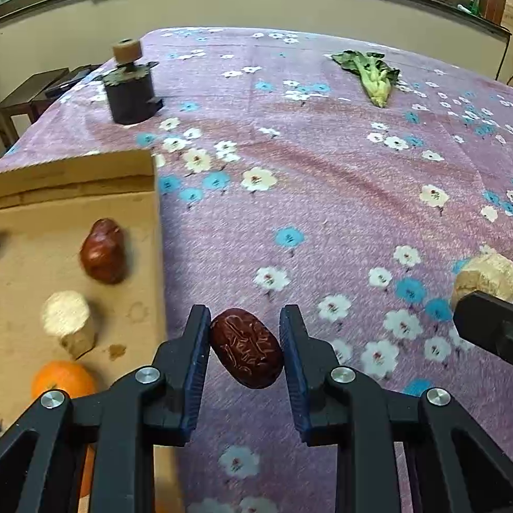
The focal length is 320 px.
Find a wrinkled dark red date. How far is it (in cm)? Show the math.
Position in the image: (244, 344)
Endpoints: (225, 367), (267, 328)
Size in the image = √((267 - 225)² + (367 - 328)²) = 57 px
Real size ≈ 2.0 cm
Depth = focal length × real size / size in the image = 320 × 2.0 / 57 = 11.2 cm
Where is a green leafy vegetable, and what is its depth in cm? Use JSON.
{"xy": [379, 77], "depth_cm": 37.7}
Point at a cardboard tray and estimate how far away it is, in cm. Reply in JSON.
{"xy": [44, 208], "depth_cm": 23.5}
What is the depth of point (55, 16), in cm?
107.3
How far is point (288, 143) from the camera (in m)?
0.278
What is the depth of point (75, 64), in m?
1.271
